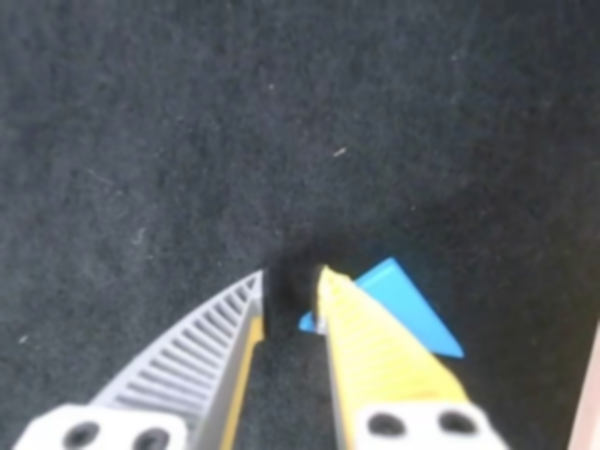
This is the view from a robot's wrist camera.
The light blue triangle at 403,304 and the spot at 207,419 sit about 2.7 in from each other.
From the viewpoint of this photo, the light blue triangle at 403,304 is 4.9 in away.
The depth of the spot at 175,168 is 5.0 in.
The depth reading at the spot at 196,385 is 3.3 in.
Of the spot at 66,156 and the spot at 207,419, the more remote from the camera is the spot at 66,156.
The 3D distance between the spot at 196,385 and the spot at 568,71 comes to 5.0 in.
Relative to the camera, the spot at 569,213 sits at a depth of 4.9 in.
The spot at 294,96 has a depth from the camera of 4.8 in.
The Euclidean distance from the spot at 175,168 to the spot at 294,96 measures 1.6 in.
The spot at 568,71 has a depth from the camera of 4.8 in.
